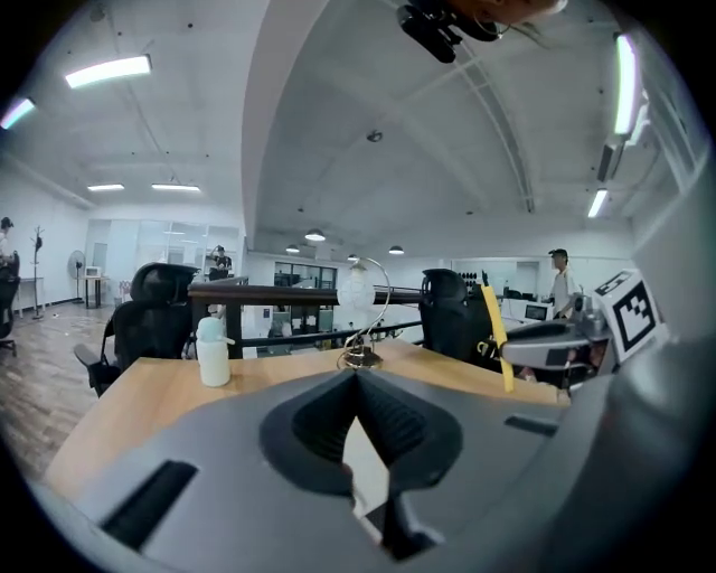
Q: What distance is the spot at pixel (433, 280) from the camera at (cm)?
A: 82.3cm.
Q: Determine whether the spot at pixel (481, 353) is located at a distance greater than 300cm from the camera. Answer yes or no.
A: No.
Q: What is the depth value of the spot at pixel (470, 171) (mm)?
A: 2414mm.
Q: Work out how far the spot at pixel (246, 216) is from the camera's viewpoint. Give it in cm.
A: 268.6cm.
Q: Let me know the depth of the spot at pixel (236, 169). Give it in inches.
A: 102.1in.
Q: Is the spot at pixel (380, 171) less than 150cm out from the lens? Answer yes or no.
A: No.
